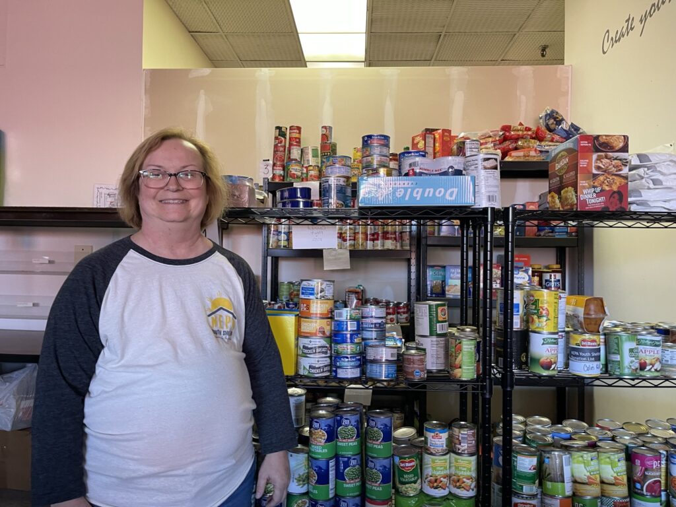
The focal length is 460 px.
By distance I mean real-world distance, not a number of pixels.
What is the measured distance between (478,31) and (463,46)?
281 mm

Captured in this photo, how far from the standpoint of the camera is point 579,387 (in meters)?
2.78

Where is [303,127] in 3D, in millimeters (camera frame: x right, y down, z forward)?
(-253, -924, 3381)

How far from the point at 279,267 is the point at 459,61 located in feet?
9.35

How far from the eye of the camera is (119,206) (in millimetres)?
1435

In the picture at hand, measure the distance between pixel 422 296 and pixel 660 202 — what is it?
1.44m

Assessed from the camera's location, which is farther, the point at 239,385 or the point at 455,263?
the point at 455,263

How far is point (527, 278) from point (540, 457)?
1.01 m

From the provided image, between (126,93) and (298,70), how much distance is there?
1253 millimetres

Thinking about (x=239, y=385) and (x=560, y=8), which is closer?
(x=239, y=385)

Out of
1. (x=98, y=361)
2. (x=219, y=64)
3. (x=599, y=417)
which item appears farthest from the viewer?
(x=219, y=64)

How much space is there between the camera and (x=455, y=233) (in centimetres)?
280

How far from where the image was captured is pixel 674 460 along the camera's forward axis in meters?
1.54

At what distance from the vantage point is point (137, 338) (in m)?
1.12

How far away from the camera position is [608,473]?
5.15 feet

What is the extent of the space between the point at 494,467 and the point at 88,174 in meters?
3.14

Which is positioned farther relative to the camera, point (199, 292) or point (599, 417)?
point (599, 417)

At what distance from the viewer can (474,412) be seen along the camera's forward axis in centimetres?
193

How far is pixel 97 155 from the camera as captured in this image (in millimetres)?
3289

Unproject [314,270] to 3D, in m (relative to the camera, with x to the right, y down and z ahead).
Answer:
(-0.16, 0.12, 3.22)

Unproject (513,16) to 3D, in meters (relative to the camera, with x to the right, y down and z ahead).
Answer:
(1.41, -1.90, 3.70)

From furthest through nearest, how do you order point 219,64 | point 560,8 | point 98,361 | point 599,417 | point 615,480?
point 219,64 → point 560,8 → point 599,417 → point 615,480 → point 98,361

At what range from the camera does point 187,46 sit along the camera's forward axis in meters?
4.08
